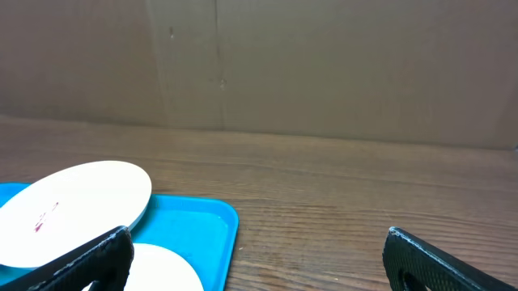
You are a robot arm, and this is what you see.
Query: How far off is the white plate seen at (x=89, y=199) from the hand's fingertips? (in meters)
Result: About 0.378 m.
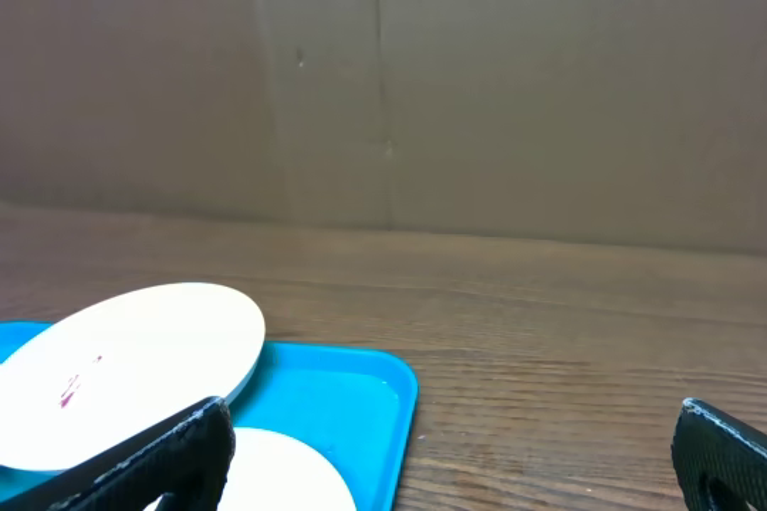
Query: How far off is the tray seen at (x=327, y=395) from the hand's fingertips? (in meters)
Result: About 0.283 m.
